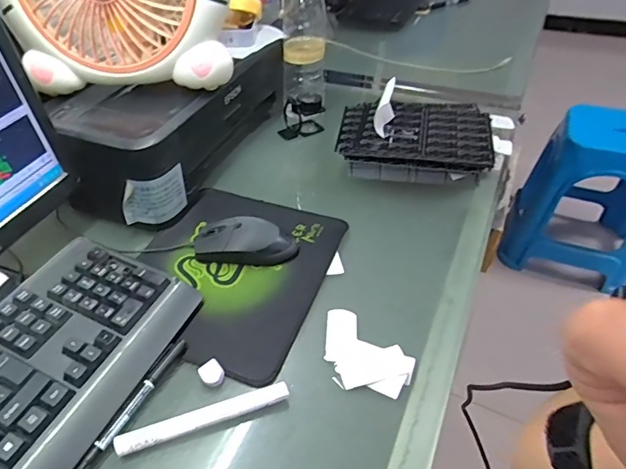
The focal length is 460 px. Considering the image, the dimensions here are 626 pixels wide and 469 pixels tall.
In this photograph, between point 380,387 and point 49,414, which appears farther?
point 380,387

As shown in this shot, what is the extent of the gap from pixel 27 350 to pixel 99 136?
24.1 centimetres

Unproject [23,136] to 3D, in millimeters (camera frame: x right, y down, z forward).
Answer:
(-292, -98, 433)

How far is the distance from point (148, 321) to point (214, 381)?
0.287 ft

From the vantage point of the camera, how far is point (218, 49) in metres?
0.535

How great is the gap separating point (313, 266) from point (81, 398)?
27.0cm

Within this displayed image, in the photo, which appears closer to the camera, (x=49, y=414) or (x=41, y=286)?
(x=49, y=414)

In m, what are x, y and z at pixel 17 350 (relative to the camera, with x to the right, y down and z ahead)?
(-0.257, 0.101, 0.363)

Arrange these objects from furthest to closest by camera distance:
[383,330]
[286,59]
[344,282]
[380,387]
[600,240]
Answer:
[600,240]
[286,59]
[344,282]
[383,330]
[380,387]

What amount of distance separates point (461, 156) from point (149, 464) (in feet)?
1.662

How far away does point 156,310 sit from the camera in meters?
0.424

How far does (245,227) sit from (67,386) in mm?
241

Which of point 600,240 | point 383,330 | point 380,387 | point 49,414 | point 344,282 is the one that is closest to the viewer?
point 49,414

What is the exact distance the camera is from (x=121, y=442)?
334 mm

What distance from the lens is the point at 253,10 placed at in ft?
2.289

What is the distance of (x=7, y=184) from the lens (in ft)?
1.381

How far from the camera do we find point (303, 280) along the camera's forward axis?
49.9 centimetres

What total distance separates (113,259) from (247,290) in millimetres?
148

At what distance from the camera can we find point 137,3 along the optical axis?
48.8 cm

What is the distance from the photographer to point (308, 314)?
464 mm

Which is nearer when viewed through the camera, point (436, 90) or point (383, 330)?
point (383, 330)

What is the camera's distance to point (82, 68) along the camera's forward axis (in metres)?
0.519

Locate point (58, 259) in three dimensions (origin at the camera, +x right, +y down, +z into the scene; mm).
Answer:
(-268, 27, 451)
